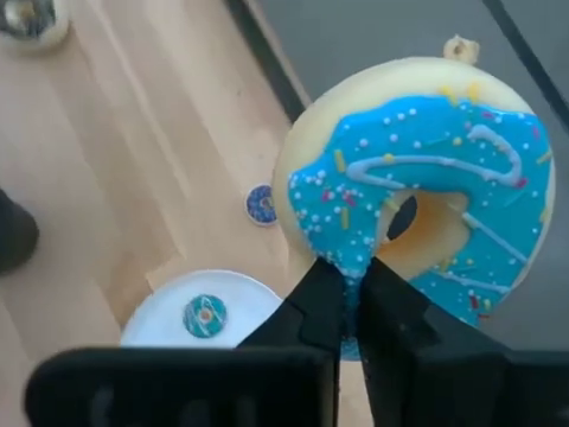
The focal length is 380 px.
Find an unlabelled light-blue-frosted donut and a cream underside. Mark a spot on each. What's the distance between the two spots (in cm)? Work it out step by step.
Unlabelled light-blue-frosted donut: pixel (423, 131), depth ≈ 8.1 cm
Cream underside: pixel (413, 76), depth ≈ 8.3 cm
Offset across the image ≈ 1.2 cm
Depth offset = 8.3 − 8.1 = 0.2 cm
Straight-line distance = √(offset across the image² + depth offset²) = √(1.2² + 0.2²) = 1.2 cm
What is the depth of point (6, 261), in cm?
36.6
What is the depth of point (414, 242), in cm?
10.8
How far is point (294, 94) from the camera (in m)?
0.492
